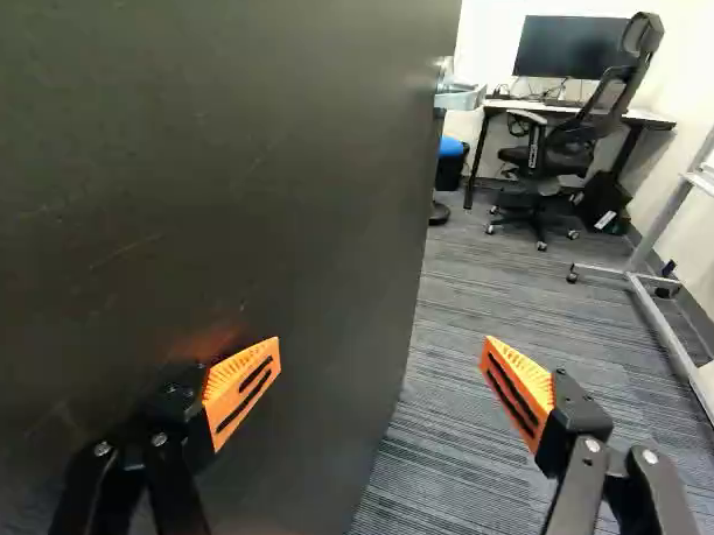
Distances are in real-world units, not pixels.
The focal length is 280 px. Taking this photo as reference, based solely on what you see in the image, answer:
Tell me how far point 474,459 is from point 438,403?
0.682 feet

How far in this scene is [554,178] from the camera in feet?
6.116

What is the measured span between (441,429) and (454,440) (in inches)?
2.02

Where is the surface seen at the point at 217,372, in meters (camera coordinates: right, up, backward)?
(-0.070, -0.053, -0.141)

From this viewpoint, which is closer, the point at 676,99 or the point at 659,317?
the point at 659,317

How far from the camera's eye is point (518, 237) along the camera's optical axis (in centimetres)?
199.7

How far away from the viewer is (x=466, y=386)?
1060mm

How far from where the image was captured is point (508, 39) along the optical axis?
2.112 meters

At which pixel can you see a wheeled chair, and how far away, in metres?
(553, 154), 1.645 metres

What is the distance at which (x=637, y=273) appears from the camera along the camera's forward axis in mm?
1584

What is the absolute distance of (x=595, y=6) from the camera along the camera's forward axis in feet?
6.229

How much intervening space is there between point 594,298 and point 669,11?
215.2 cm

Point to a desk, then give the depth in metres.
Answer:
[641, 115], 1.799 metres

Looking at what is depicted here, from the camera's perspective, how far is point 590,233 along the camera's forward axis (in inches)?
79.85

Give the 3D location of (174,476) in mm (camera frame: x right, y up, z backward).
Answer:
(-62, -71, -92)

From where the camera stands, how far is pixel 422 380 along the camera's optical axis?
3.569ft

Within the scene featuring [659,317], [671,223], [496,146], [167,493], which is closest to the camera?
[167,493]

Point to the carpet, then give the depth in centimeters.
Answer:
(429,457), 86.3 centimeters

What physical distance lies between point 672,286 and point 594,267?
40.0cm

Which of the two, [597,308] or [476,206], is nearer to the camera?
[597,308]
